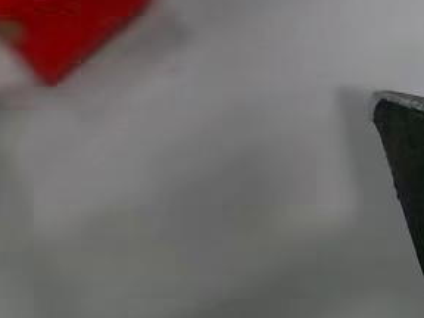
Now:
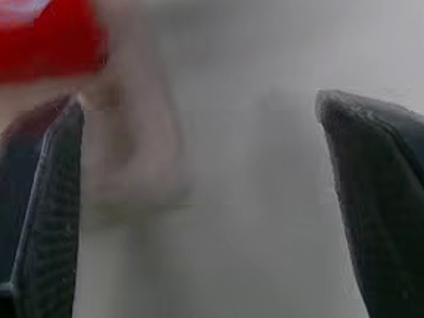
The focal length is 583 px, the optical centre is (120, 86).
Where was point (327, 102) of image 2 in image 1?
on the gripper
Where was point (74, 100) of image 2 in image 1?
on the gripper
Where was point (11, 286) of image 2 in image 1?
on the gripper
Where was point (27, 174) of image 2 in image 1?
on the gripper
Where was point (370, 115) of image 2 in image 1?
on the gripper
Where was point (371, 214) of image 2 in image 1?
on the gripper
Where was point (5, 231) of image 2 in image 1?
on the gripper
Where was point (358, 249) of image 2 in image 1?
on the gripper
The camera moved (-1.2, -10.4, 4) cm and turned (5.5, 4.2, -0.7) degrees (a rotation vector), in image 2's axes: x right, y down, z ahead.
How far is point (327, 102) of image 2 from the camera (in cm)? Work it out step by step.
In image 1: it moves with the camera, so can't triangulate
Depth by eye ≈ 10.1 cm
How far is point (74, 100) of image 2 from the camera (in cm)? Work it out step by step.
In image 1: it moves with the camera, so can't triangulate
Depth by eye ≈ 10.3 cm
